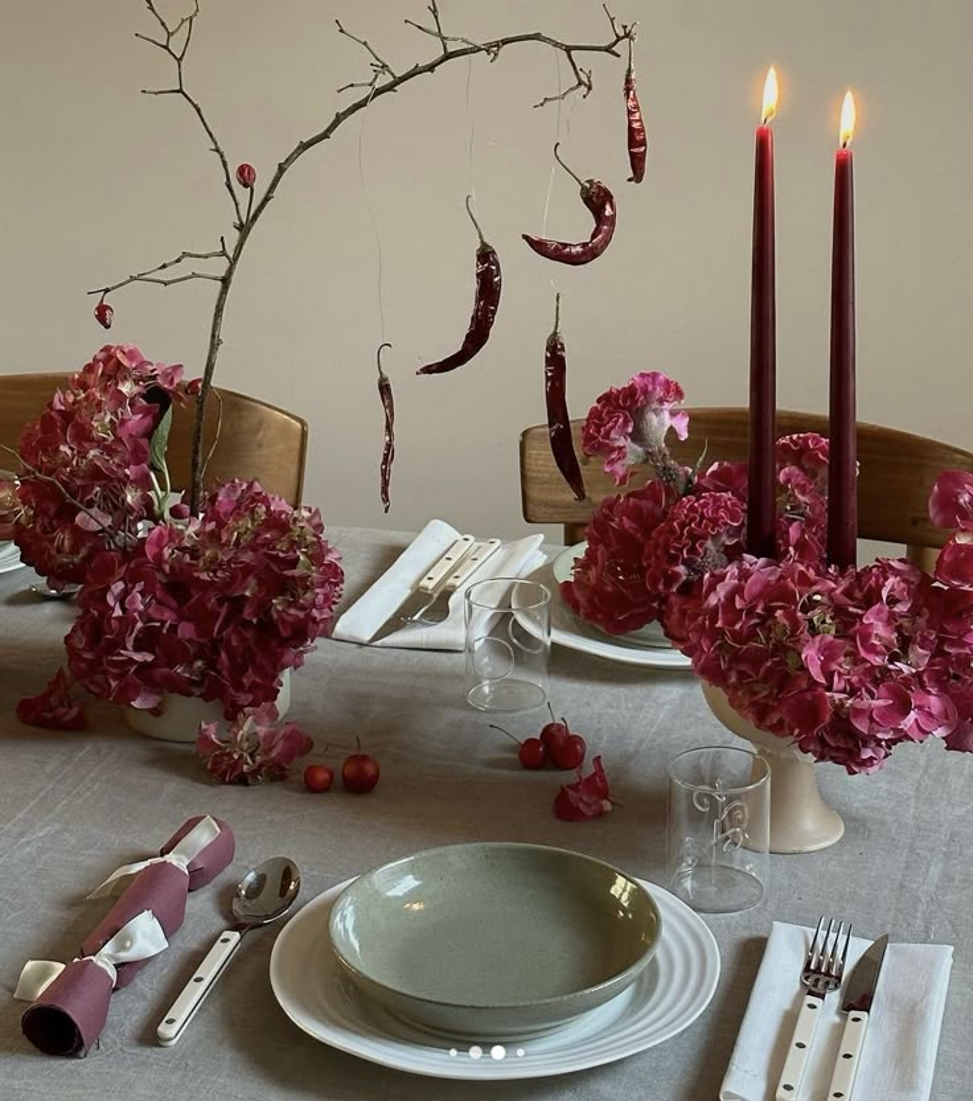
The distance of the white dinner plate located at <496, 1062> from pixel <140, 506> is about 0.6 meters.
Of the white folded napkin located at <411, 578> and the red taper candle located at <763, 344>, the one farther from the camera is the white folded napkin.
From the lens, the white dinner plate located at <496, 1062> is about 1.4 meters away.
The camera sees pixel <611, 648> at a depth of 2.0 meters.
